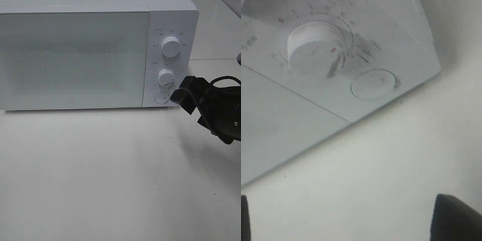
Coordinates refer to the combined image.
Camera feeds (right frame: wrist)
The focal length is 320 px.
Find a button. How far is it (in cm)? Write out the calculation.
Location: (374, 83)
Endpoints: (351, 89), (396, 80)
Span in pixels = sqrt((396 - 351)**2 + (89 - 80)**2) = 46 px
Actual span ~ 3.6 cm
Distance = focal length * actual span / span in pixels = 320 * 3.6 / 46 = 25.0 cm
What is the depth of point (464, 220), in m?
0.096
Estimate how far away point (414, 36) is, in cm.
22.3
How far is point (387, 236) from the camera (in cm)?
25.0
